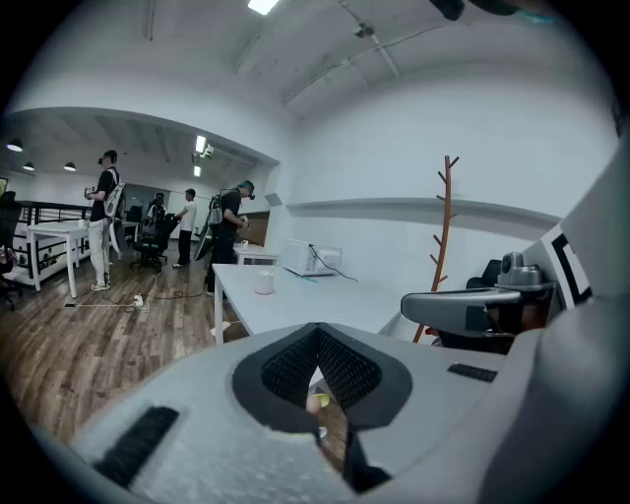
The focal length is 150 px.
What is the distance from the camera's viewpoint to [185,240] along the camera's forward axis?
2567 millimetres

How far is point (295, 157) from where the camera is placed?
82.47 inches

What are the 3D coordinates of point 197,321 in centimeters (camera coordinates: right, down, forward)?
(-121.5, 72.5, 121.6)

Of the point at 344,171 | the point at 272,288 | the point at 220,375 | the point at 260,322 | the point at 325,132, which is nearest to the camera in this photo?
the point at 220,375

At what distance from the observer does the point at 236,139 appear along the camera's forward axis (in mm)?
1516

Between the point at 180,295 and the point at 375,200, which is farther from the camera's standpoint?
the point at 180,295

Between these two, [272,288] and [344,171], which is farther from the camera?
[344,171]

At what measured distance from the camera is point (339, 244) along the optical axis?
155.4cm

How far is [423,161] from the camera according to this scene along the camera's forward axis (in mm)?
904

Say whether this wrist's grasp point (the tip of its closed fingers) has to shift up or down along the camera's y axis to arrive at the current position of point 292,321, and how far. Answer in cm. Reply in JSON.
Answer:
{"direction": "down", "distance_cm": 18.3}

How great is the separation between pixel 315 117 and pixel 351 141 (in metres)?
1.089

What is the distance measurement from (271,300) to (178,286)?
2218 millimetres

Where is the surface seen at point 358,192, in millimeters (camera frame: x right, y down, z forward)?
(402, -544, 1289)

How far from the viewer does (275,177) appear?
2.069 meters

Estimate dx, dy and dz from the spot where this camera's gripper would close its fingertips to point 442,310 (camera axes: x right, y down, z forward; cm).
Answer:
(9.6, -0.5, -1.5)

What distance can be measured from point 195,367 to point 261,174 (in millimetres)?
3743

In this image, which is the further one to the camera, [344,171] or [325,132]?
[325,132]

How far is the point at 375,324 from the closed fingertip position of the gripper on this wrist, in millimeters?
546

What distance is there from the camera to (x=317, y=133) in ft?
5.855

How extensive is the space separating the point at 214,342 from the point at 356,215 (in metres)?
1.791

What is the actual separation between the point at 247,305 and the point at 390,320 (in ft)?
1.981

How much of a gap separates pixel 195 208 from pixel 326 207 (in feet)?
9.544

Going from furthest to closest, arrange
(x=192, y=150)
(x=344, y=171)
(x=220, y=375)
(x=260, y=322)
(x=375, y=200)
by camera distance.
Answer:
1. (x=192, y=150)
2. (x=344, y=171)
3. (x=375, y=200)
4. (x=260, y=322)
5. (x=220, y=375)

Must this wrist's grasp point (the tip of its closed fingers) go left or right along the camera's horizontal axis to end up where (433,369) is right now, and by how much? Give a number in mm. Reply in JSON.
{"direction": "right", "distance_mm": 42}

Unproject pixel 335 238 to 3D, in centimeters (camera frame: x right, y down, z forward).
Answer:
(21.8, -13.8, 160.3)

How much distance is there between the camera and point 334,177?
4.956ft

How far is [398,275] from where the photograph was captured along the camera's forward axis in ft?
3.647
